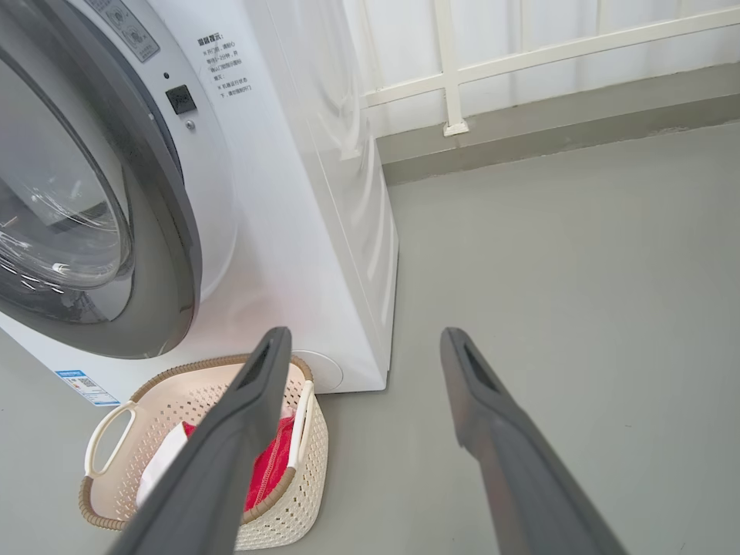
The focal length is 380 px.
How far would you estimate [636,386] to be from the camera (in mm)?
485

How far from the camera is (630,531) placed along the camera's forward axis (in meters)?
0.374

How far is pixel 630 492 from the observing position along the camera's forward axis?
1.314 ft

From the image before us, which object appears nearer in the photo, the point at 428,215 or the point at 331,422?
the point at 331,422

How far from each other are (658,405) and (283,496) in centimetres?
44.1

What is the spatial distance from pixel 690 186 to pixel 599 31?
0.519 metres

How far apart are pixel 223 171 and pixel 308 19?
0.195 meters

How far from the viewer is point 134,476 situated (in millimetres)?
473

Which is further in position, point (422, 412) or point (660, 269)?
point (660, 269)

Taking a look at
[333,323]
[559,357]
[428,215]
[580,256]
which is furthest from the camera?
[428,215]

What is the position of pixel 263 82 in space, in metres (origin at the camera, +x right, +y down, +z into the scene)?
(-0.088, -0.160, 0.305)

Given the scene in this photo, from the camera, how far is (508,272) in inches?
27.88

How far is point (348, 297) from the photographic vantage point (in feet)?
1.459

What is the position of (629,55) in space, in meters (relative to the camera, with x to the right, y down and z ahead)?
(0.719, -0.616, 1.066)

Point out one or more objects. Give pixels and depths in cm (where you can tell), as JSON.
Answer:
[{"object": "washing machine", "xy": [293, 230], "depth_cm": 39.1}, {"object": "cream basket", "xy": [106, 431]}, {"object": "white railing", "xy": [445, 68], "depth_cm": 103.4}]

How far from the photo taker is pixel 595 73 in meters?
1.103

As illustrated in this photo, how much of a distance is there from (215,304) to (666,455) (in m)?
0.542

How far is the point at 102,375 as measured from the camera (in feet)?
1.988
